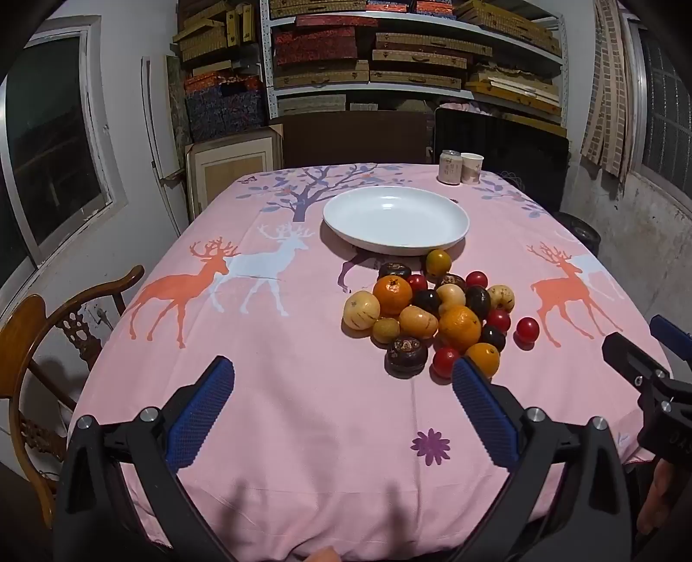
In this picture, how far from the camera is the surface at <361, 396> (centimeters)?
23 centimeters
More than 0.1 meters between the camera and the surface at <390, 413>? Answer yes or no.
yes
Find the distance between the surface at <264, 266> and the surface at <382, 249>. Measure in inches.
7 inches
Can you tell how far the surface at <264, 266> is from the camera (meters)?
0.39 meters
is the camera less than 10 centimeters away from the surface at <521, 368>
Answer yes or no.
no
